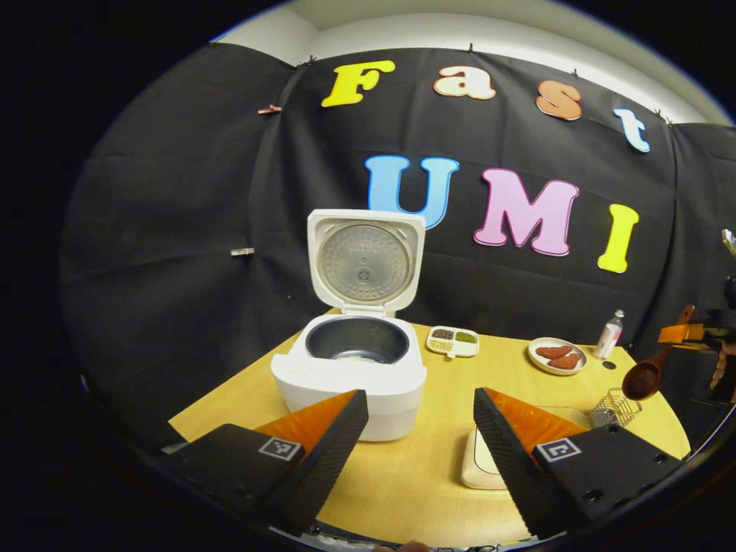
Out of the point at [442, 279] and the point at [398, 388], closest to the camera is the point at [398, 388].
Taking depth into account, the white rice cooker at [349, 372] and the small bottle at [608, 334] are 80cm apart.
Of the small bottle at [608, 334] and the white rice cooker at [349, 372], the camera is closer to the white rice cooker.
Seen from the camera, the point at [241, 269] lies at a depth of 96cm.
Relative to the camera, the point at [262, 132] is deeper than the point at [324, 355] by 33cm.
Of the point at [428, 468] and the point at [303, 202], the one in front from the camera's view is the point at [428, 468].
